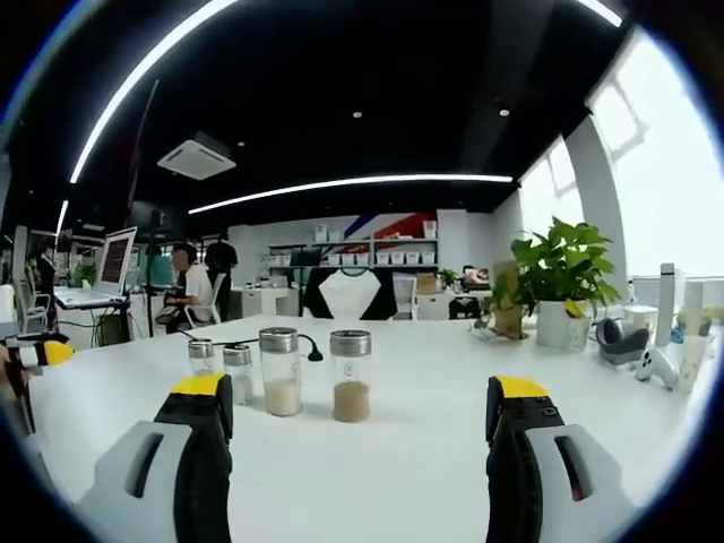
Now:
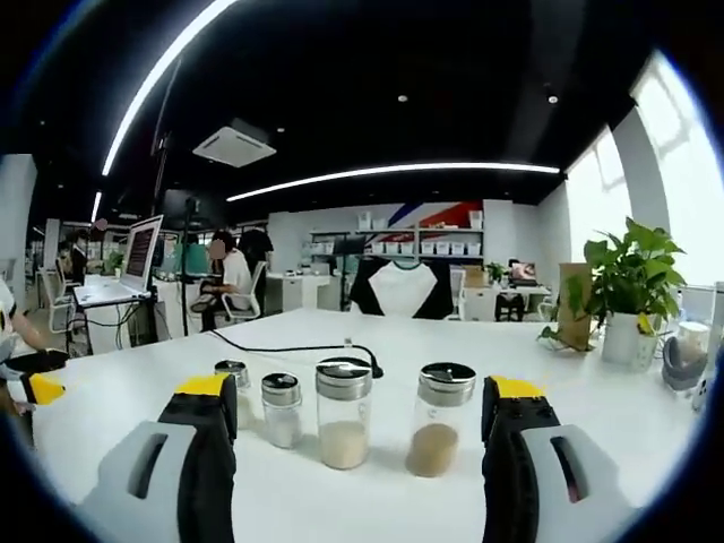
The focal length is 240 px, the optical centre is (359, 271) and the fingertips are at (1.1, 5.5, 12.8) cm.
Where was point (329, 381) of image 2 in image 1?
[267, 338]
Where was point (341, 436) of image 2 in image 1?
[280, 388]
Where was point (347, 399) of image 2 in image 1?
[282, 353]
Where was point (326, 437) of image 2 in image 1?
[269, 390]
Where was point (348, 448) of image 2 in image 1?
[286, 396]
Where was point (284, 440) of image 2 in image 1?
[240, 397]
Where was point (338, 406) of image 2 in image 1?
[276, 363]
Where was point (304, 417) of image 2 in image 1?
[255, 381]
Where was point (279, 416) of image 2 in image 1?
[236, 377]
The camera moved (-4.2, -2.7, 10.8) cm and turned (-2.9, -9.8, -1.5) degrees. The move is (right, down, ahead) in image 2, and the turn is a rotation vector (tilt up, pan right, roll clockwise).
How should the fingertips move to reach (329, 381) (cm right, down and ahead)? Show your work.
Match in image 1: (267, 338)
Lens distortion: small
Without the rotation = (267, 338) rotated by (2.9, 9.8, 1.5) degrees = (311, 320)
Shift in y = 320 − 381 = -61 px
Pixels from centre = 320 − 271 = 49 px
Depth = (focal length × move down − pixels from centre × move ahead) / shift = (240 × (-2.7) − 49 × 10.8) / (-61) = (-648 − 529.2) / (-61) = -1177.2 / (-61) = 19.3 cm
Right of the camera ≈ -2.6 cm
Down from the camera ≈ 9.7 cm
From the fingertips = (right, down, depth) − fingertips = (-2.6, 9.7, 19.3) − (1.1, 5.5, 12.8) = (-3.7, 4.2, 6.5) cm
Is that point where the fingertips would close? no
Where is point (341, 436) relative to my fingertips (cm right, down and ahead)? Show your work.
Match in image 1: (280, 388)
Lens distortion: too large to triangulate
Estimated depth ≈ 19.1 cm
Right of the camera ≈ -1.8 cm
Down from the camera ≈ 15.9 cm
From the fingertips = (right, down, depth) − fingertips = (-1.8, 15.9, 19.1) − (1.1, 5.5, 12.8) = (-2.9, 10.4, 6.3) cm
Is that point where the fingertips would close? no
